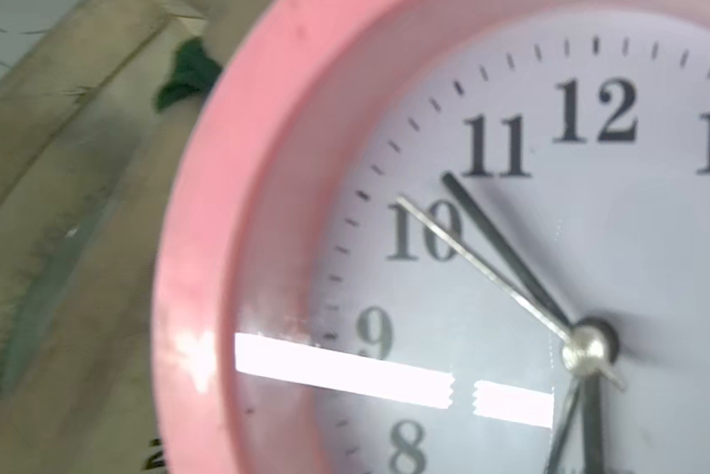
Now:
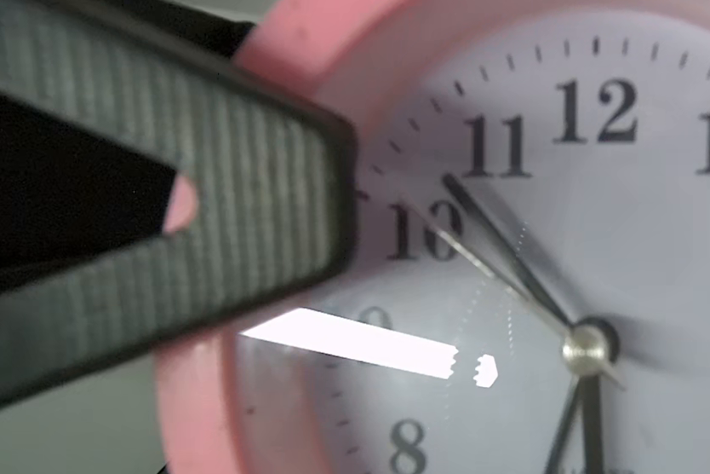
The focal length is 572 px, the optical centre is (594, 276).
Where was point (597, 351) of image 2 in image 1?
moved
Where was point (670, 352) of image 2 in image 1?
moved
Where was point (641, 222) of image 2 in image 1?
moved
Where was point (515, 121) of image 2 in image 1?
moved
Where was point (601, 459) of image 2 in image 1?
moved
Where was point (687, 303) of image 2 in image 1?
moved
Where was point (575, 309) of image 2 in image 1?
moved
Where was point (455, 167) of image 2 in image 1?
moved
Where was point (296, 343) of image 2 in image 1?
moved
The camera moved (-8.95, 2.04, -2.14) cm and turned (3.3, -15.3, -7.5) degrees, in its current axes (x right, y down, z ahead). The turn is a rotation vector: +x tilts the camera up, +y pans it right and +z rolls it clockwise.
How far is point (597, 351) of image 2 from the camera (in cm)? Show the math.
Match in image 1: it moved, so can't triangulate
Depth ≈ 7.2 cm
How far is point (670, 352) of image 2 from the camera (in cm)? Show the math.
Match in image 1: it moved, so can't triangulate
Depth ≈ 7.2 cm
